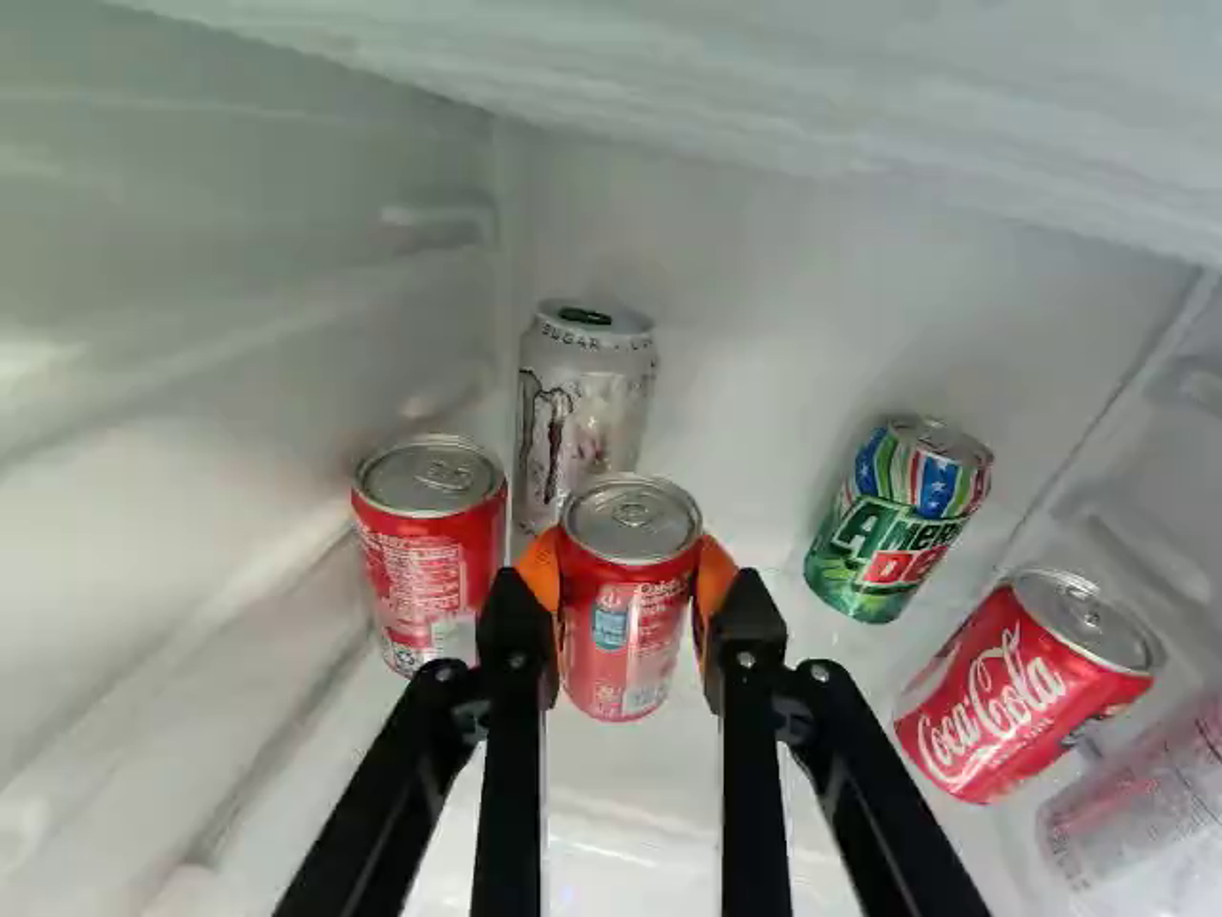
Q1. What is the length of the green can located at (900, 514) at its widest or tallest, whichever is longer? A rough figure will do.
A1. My estimate is 13 cm.

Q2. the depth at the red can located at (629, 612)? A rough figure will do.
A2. 13 cm, roughly.

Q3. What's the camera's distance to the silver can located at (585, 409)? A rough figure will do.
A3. I'd say 20 cm.

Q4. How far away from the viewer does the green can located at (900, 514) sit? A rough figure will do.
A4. Depth: 24 cm.

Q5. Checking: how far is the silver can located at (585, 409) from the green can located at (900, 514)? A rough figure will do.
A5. Around 18 cm.

